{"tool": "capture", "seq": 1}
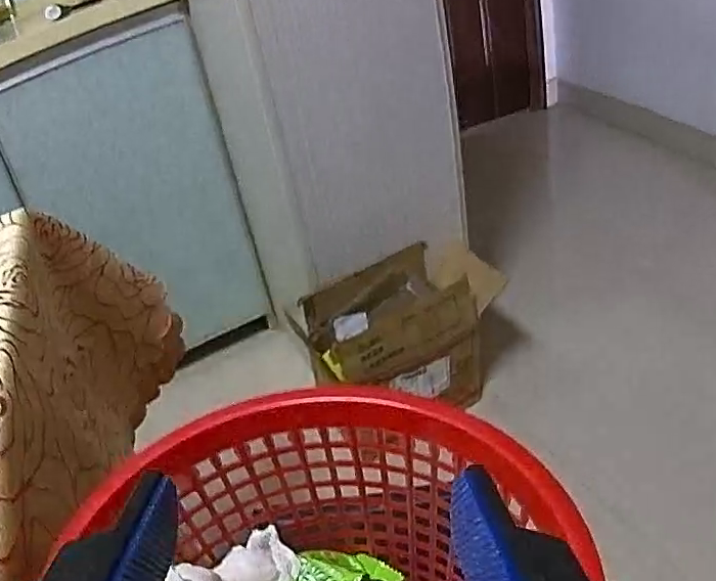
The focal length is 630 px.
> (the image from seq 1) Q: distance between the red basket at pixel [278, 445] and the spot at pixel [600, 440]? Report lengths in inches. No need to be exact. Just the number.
36
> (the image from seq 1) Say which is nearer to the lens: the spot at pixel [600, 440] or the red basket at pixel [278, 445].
red basket at pixel [278, 445]
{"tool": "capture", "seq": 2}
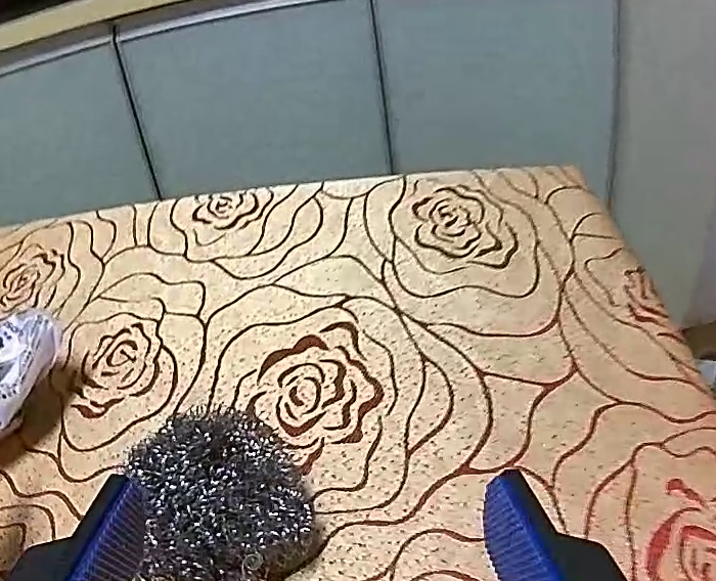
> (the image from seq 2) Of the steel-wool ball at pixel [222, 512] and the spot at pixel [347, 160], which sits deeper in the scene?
spot at pixel [347, 160]
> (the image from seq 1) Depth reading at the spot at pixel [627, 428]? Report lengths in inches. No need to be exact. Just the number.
41
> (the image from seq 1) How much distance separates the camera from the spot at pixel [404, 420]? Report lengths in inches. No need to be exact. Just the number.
10
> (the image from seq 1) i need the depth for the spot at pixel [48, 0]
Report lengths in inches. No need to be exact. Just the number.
50
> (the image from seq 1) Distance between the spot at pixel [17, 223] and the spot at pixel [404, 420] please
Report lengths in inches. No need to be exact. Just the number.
16
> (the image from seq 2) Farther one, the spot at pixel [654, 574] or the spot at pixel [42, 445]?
spot at pixel [42, 445]
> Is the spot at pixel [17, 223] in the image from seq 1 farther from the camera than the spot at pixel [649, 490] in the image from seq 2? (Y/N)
Y.
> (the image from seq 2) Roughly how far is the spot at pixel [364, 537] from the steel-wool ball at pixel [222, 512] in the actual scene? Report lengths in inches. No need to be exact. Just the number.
2
